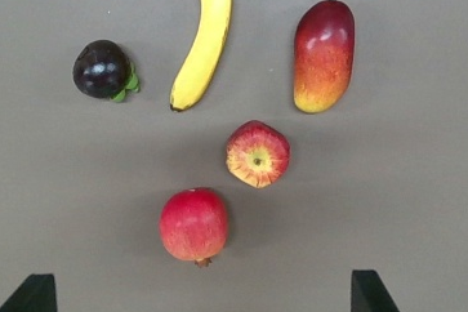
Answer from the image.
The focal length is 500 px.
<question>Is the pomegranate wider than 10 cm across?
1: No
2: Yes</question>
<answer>1</answer>
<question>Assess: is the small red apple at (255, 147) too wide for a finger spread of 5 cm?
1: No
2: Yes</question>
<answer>2</answer>
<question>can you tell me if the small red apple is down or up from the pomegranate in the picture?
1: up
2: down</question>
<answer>1</answer>
